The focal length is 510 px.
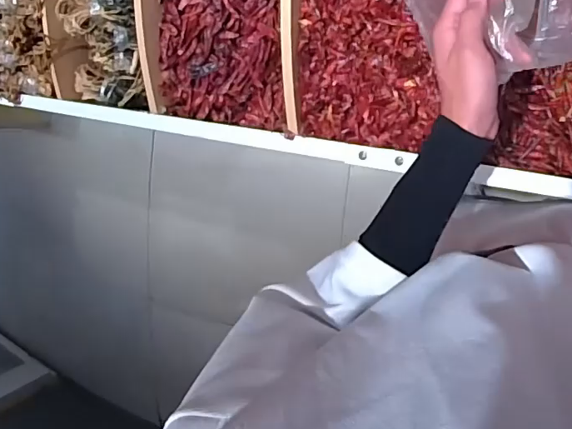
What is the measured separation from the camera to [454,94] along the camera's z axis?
0.360 metres

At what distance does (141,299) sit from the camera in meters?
2.225

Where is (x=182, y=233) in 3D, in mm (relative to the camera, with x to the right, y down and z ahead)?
(-405, 75, 1952)

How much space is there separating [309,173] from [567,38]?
1.123m

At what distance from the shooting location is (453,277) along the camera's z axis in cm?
36.9

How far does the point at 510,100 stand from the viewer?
561mm

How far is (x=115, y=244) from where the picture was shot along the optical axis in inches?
91.32

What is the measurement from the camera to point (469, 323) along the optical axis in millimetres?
309

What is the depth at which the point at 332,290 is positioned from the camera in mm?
439

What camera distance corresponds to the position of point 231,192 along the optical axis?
68.46 inches

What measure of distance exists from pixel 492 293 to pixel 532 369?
85 millimetres

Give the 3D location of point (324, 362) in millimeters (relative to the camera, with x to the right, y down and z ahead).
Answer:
(20, 95, 326)

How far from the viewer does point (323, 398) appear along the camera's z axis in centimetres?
28.5

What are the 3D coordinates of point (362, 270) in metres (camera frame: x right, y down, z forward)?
(0.065, 0.048, 0.434)
